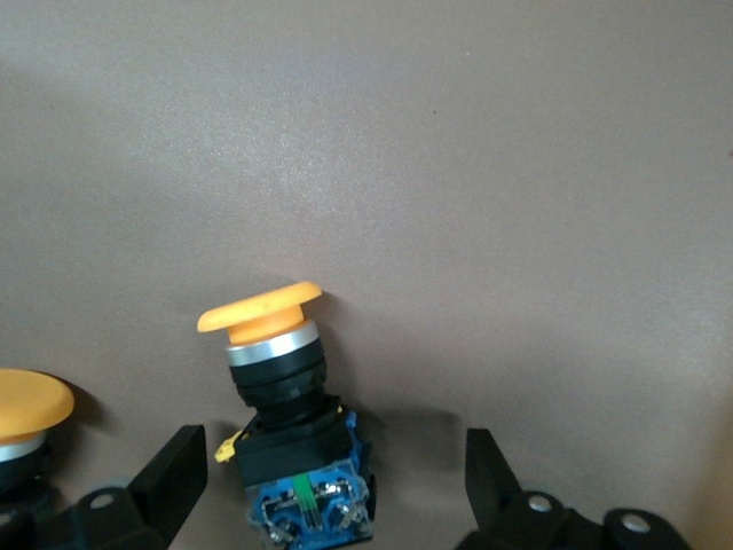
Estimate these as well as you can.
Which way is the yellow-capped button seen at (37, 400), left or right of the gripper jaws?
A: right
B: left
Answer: B: left
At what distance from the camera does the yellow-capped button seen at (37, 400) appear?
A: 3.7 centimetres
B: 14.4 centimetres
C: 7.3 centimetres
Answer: B: 14.4 centimetres
